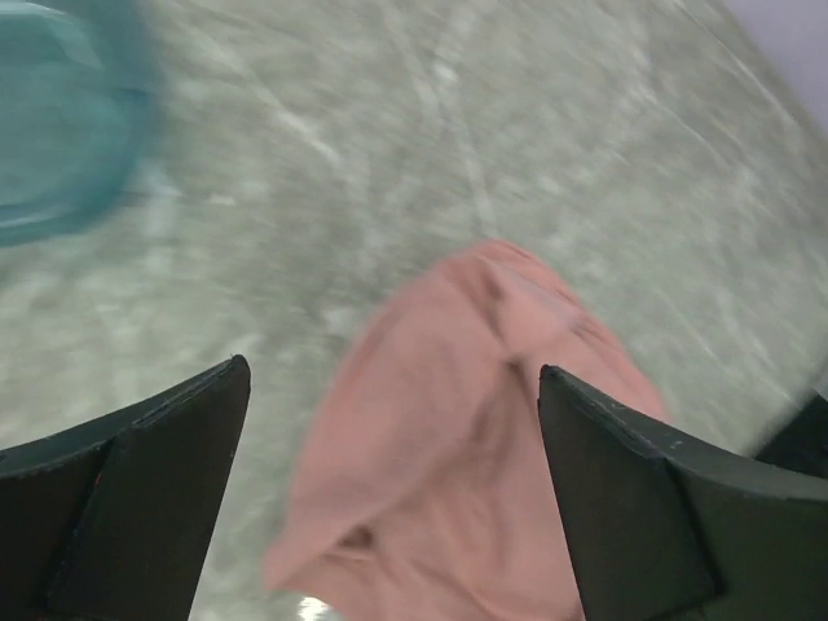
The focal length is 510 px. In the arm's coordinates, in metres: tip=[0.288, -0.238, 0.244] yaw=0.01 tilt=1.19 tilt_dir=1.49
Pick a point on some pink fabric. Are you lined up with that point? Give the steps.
Pink fabric: at (423, 516)
Spot straight below the gripper: (333, 426)
Error right in the picture: about 0.064 m
Error up in the picture: about -0.058 m
Picture right, in the arm's axes = (cos(yaw), sin(yaw)) = (cos(0.01), sin(0.01)) = (1.000, 0.010)
Picture up, in the arm's axes = (-sin(yaw), cos(yaw)) = (-0.010, 1.000)
Move = error right * picture right + error up * picture up = 0.064 * (1.000, 0.010) + (-0.058) * (-0.010, 1.000) = (0.065, -0.057) m
Target = tip + move = (0.288, -0.238) + (0.065, -0.057) = (0.353, -0.295) m
Distance to move = sqrt(0.065^2 + (-0.057)^2) = 0.086 m
Lined up (within 0.02 m)? 0.086 >= 0.02, so no
